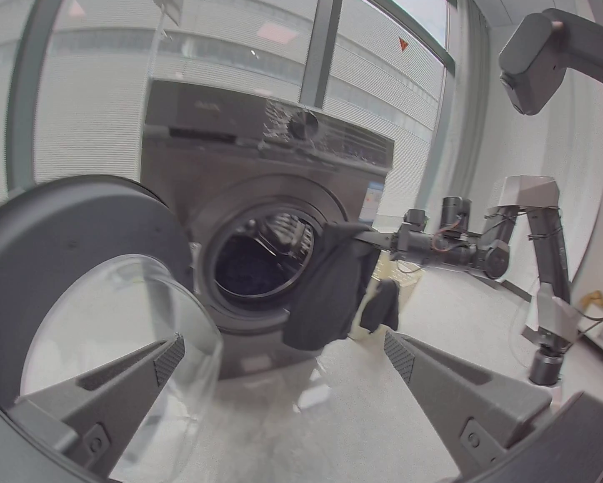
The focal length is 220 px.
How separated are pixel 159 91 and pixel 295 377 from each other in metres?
0.908

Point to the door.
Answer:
(46,266)

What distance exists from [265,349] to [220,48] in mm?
1296

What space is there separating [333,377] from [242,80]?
1373 mm

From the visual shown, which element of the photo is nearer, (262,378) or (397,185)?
(262,378)

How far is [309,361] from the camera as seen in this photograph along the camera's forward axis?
2.671ft

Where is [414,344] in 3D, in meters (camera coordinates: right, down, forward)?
(0.050, 0.045, 0.085)

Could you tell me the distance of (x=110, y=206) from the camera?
0.148 meters

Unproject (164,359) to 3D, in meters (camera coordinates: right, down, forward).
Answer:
(-0.057, 0.052, 0.075)

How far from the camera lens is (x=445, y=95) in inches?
61.63

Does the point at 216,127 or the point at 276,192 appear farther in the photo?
the point at 276,192

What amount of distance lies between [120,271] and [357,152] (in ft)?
1.630

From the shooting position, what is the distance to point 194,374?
0.303m

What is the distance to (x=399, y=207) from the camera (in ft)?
5.993

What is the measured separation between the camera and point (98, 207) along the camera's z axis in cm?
13.4

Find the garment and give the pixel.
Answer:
[325, 283]

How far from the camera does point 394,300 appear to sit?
83.4 centimetres

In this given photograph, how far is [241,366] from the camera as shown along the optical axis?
2.125ft

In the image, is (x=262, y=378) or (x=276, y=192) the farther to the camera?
(x=262, y=378)
